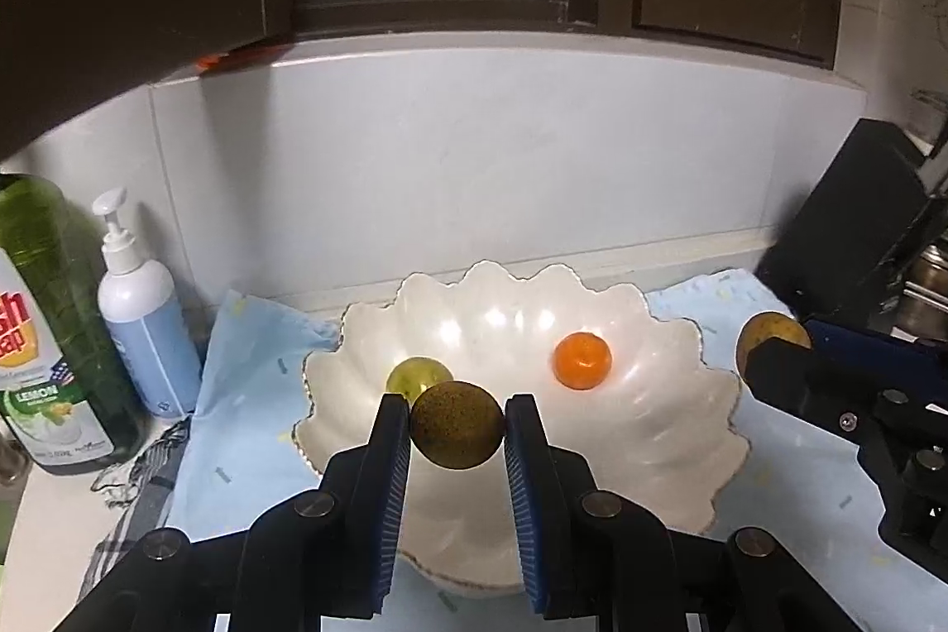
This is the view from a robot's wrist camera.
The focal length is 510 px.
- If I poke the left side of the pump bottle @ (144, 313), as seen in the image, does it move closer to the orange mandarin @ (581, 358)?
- yes
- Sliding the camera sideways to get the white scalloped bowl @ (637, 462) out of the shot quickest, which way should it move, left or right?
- left
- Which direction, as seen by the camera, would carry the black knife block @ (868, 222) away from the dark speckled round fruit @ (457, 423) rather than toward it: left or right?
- right
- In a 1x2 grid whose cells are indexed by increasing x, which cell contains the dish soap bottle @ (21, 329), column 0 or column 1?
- column 0
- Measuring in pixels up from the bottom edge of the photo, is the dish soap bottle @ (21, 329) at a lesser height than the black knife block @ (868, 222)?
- yes
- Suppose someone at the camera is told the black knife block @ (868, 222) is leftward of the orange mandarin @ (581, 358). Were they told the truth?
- no
